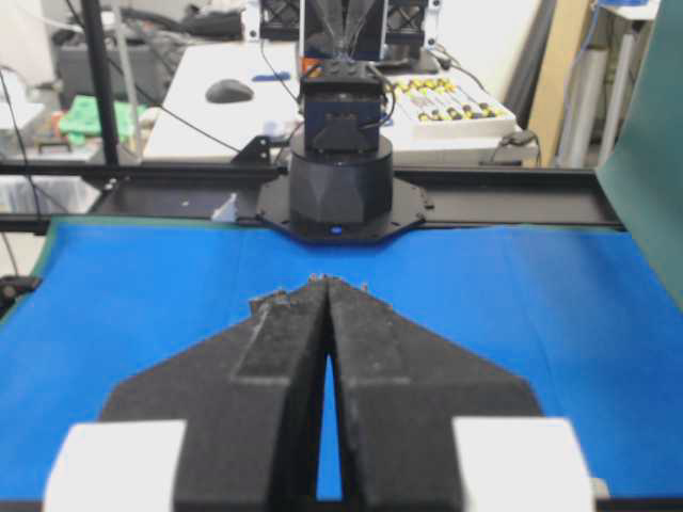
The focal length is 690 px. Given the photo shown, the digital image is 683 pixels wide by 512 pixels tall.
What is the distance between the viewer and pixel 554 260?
2.481 feet

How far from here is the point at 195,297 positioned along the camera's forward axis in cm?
66.1

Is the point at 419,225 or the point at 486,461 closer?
the point at 486,461

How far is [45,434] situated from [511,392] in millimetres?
493

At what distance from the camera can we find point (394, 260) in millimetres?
739

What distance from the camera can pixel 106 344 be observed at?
1.945 feet

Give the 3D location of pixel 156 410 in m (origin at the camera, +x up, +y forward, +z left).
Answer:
(-0.016, 0.075, 0.019)

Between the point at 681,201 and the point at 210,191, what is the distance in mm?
537

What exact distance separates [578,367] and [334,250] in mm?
281

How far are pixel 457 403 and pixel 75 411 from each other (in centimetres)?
50.3

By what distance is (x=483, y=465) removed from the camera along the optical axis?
0.068 m

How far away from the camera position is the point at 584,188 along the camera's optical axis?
3.078 feet

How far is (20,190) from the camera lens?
35.35 inches

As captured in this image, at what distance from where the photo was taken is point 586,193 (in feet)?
3.022

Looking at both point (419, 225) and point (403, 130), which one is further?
point (403, 130)

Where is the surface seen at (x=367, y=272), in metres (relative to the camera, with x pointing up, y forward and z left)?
(-0.007, 0.715, -0.032)

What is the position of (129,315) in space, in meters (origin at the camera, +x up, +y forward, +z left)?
(-0.045, 0.632, 0.188)

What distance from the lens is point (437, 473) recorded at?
0.067 m

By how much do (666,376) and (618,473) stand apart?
13.8cm

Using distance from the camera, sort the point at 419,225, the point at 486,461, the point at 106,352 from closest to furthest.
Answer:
the point at 486,461
the point at 106,352
the point at 419,225

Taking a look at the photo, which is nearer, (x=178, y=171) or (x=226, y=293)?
(x=226, y=293)

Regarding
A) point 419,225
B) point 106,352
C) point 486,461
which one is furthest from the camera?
point 419,225
